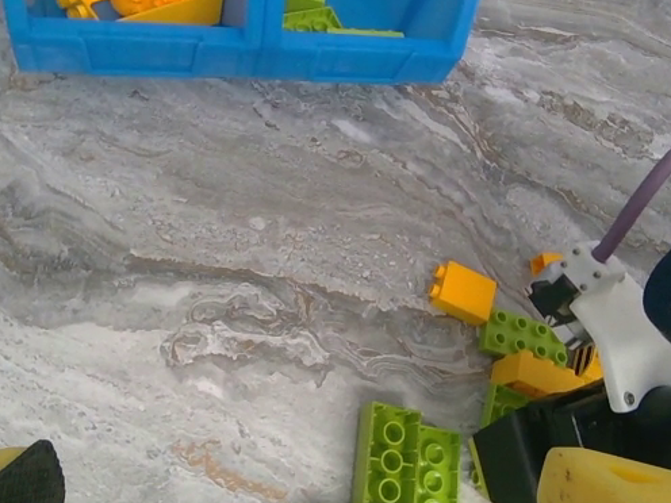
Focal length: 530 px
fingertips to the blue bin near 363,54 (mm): right 48, then up 53, then forward 334
